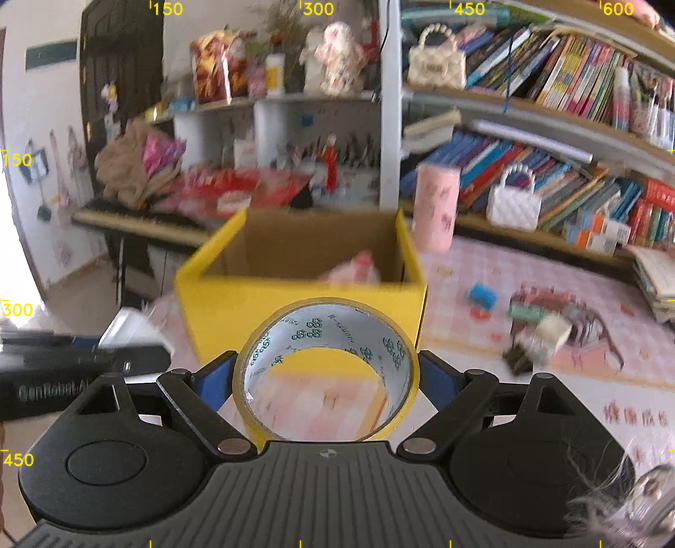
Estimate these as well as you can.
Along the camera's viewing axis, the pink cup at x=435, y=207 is 55.2 cm out.
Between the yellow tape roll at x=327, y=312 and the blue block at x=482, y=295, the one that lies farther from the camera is the blue block.
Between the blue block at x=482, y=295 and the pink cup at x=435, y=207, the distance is 20.5 cm.
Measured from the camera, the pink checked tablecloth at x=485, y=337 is 37.4 cm away.
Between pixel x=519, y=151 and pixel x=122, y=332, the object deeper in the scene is pixel x=519, y=151.
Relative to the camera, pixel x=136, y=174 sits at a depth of 91.2 cm.
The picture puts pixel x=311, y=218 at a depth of 45.6 cm.
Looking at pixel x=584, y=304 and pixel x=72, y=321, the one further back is pixel x=72, y=321.
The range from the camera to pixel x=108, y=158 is 90.9 cm.
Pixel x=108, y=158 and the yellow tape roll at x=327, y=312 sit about 121.1 cm from each other.
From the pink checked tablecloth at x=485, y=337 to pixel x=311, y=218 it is 29.8 cm.
